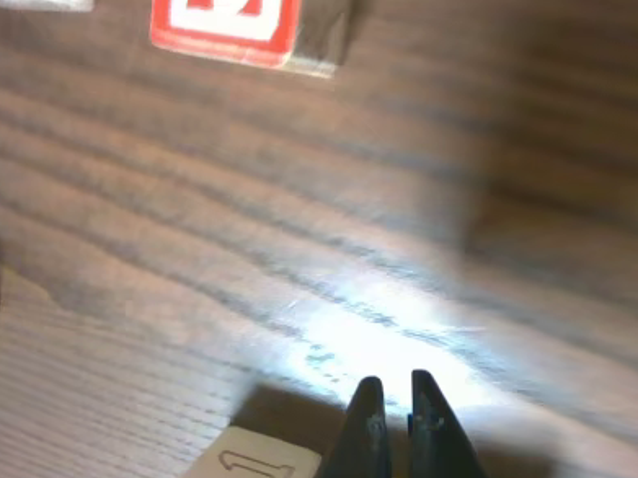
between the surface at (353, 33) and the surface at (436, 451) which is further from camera The surface at (353, 33).
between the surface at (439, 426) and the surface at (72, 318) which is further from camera The surface at (72, 318).
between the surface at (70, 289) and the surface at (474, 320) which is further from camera The surface at (70, 289).
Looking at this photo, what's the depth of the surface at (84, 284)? 0.163 metres.
